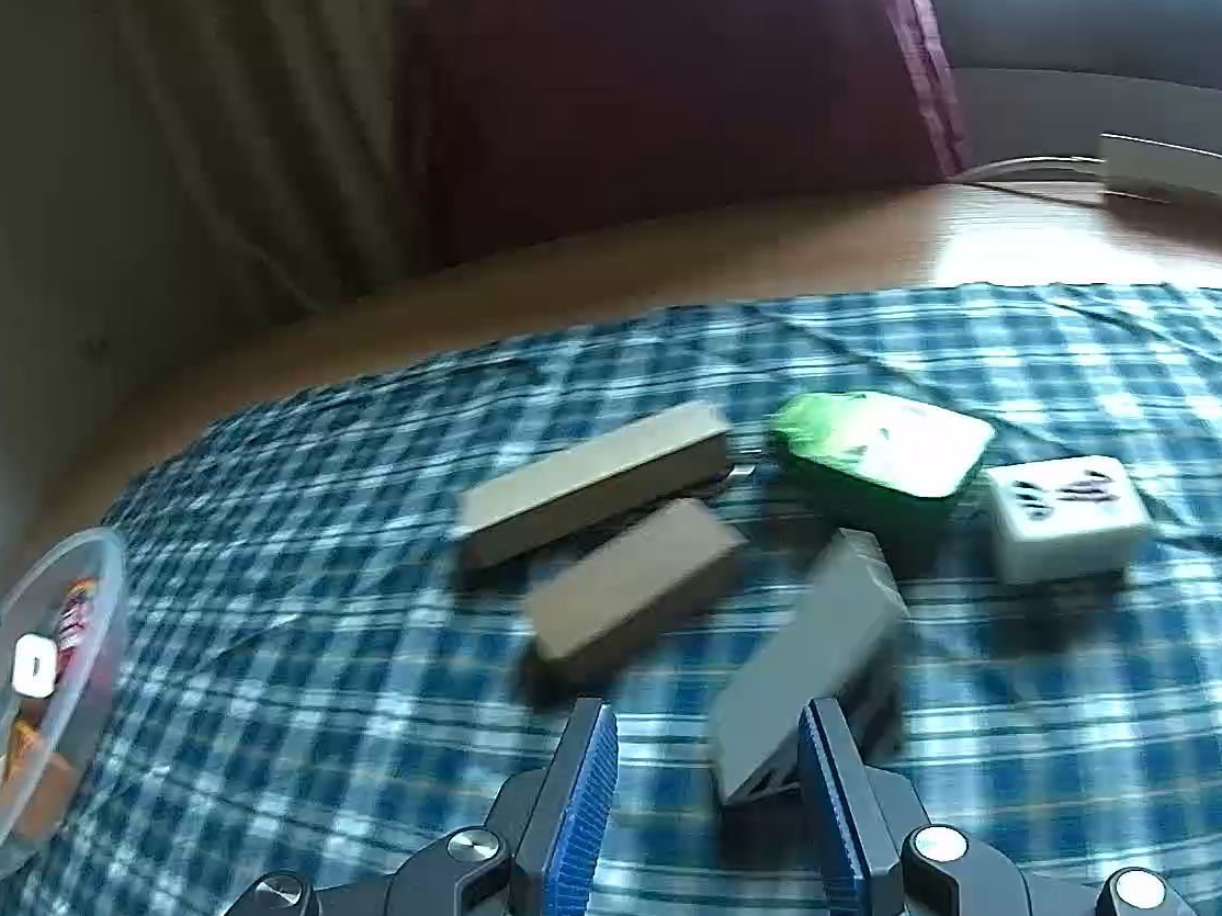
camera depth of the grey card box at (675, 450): 21.0 centimeters
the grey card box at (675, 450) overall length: 9.3 centimeters
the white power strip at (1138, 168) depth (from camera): 31.7 centimeters
